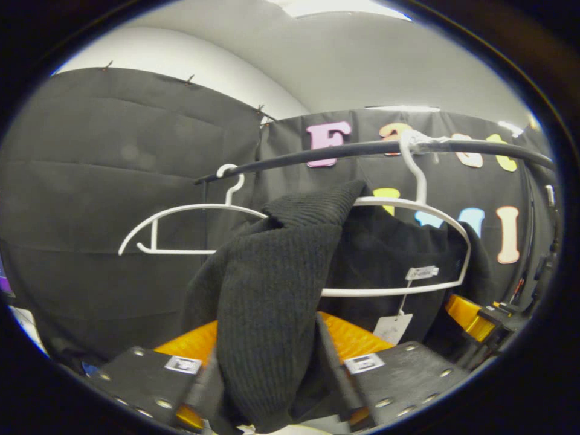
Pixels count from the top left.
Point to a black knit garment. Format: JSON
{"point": [272, 284]}

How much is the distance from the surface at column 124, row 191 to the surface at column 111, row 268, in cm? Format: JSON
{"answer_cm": 38.6}

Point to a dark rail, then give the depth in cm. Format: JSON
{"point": [321, 155], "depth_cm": 23.9}

